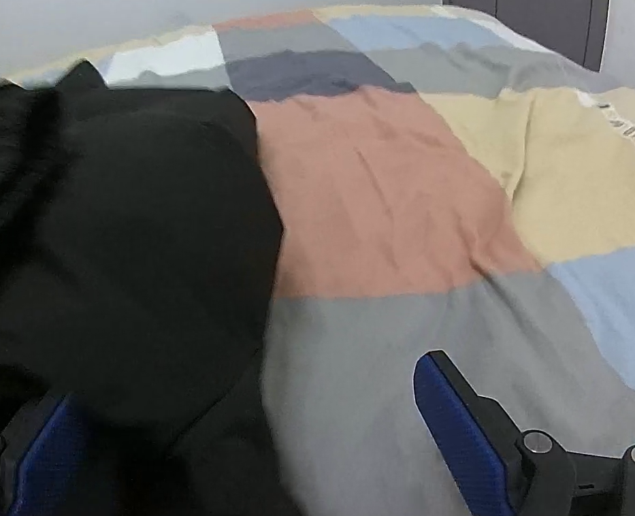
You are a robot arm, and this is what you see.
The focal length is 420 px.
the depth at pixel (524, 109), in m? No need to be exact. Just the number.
0.38
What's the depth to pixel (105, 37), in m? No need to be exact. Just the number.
1.39
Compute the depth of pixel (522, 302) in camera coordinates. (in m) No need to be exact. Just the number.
0.21
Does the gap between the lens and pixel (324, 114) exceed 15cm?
Yes.
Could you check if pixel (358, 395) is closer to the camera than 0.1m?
No.
